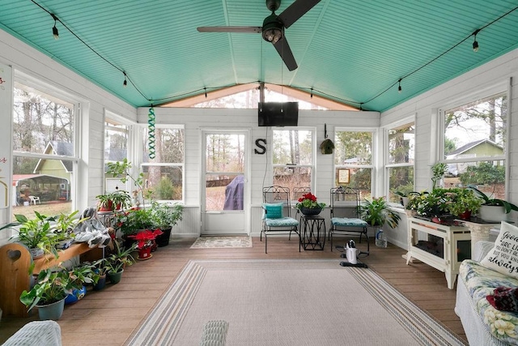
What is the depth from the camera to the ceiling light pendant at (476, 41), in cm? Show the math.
Edge pixels: (476, 29), (475, 51)
Physical span across the line of sight ≈ 21.5 cm
Apparent span = √((476 − 475)² + (51 − 29)²) = 22 px
Focal length ≈ 230 px
Depth = focal length × physical span ÷ apparent span = 230 × 21.5 ÷ 22 = 224.8 cm
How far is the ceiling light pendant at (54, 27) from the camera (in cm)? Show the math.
Edge pixels: (53, 13), (56, 39)
Physical span across the line of sight ≈ 23.0 cm
Apparent span = √((56 − 53)² + (39 − 13)²) = 26 px
Depth = focal length × physical span ÷ apparent span = 230 × 23.0 ÷ 26 = 203.5 cm
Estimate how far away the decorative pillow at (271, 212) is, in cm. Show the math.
Edge pixels: (262, 207), (283, 207)
Physical span across the line of sight ≈ 34.4 cm
Apparent span = 283 − 262 = 21 px
Depth = focal length × physical span ÷ apparent span = 230 × 34.4 ÷ 21 = 376.8 cm
